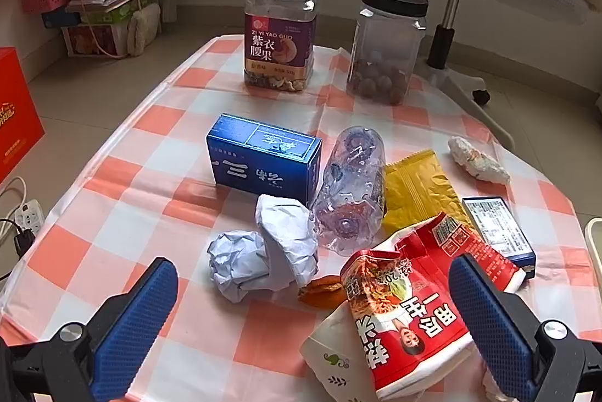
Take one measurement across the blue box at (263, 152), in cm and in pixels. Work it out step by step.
Real size ≈ 7.0 cm
Edge pixels: (253, 193), (270, 125)
Size in pixels = √((270 - 253)² + (193 - 125)²) = 70 px
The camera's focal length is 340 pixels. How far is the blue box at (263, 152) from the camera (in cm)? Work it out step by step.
Distance = focal length · real size / size in pixels = 340 · 7.0 / 70 = 34.0 cm
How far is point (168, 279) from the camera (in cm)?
10.4
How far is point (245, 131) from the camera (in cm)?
32.4
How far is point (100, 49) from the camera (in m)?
1.062
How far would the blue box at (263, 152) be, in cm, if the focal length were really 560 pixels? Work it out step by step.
Distance = focal length · real size / size in pixels = 560 · 7.0 / 70 = 56.0 cm
